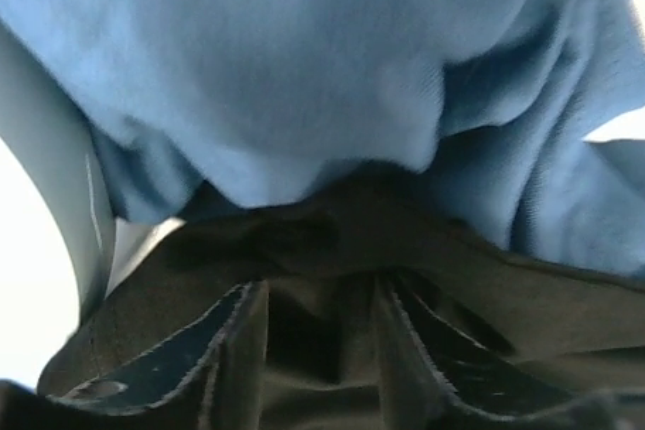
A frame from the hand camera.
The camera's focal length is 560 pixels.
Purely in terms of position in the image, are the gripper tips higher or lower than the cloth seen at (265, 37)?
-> lower
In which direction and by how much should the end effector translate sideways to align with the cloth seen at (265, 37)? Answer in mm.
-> left: 8 mm
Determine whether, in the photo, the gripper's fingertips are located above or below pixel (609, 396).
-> above
